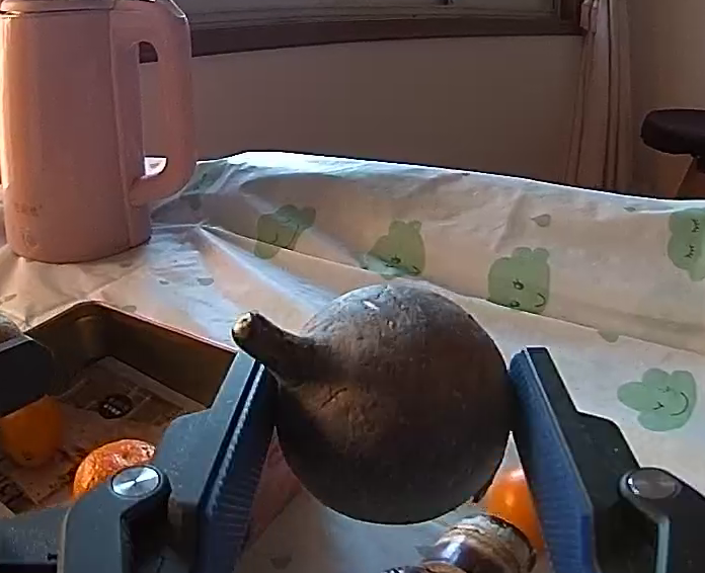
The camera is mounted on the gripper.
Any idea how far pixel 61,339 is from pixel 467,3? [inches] 72.4
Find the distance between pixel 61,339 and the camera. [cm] 31.0
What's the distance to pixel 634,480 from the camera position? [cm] 7.8
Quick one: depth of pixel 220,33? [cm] 125.7
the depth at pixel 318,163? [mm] 519
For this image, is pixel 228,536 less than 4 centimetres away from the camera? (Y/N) N
